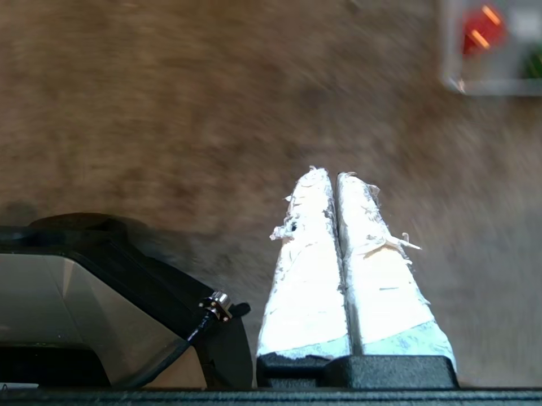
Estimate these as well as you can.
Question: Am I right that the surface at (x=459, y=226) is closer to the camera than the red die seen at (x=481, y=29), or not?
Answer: No

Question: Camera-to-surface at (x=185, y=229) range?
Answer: 592 mm

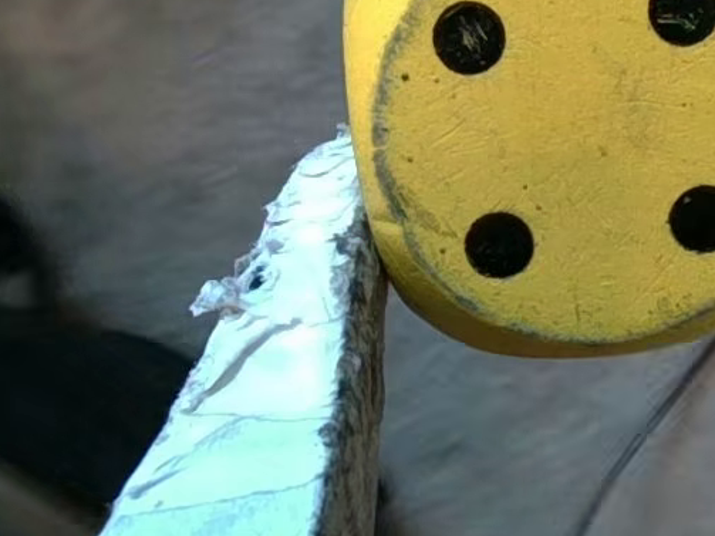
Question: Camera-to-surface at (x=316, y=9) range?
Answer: 505 mm

